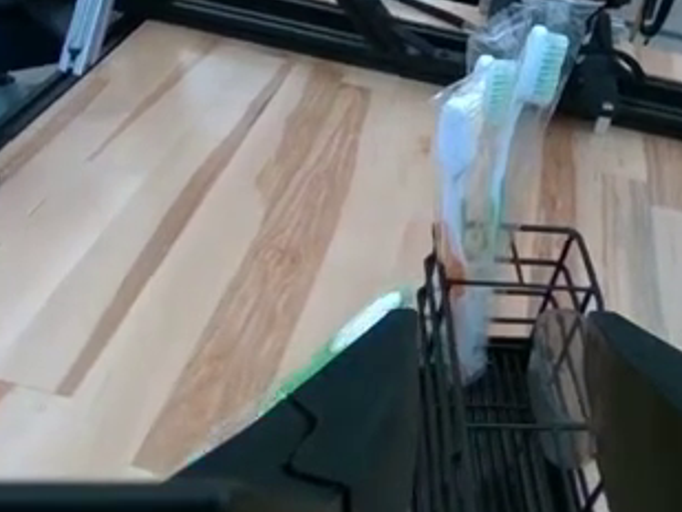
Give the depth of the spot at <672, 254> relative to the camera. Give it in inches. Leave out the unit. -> 19.1
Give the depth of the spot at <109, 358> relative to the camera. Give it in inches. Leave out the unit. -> 15.5
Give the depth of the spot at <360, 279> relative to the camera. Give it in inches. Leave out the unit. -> 17.6
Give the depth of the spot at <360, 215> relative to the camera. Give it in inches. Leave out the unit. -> 19.3
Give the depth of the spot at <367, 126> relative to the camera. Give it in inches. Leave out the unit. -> 22.4
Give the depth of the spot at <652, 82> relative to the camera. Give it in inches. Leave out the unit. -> 24.5
